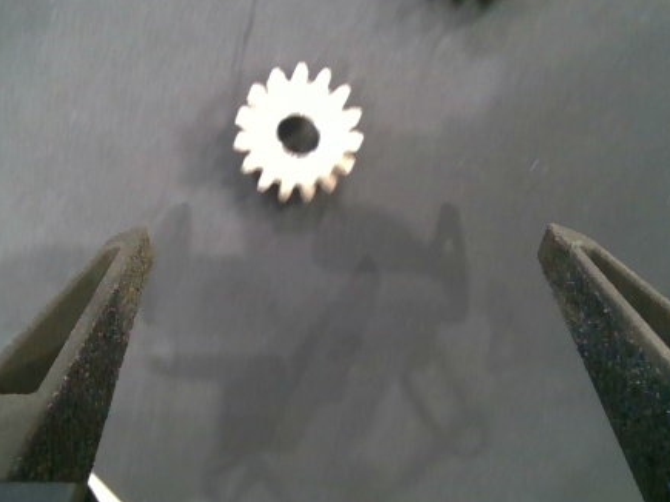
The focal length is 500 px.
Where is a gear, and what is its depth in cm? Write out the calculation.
Location: (298, 139)
Endpoints: (298, 63), (298, 190)
Apparent size = 190 - 63 = 127 px
Actual size ≈ 4.0 cm
Depth = focal length * actual size / apparent size = 500 * 4.0 / 127 = 15.7 cm
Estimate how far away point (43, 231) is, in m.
0.196
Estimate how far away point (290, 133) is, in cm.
17.2
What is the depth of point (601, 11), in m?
0.177
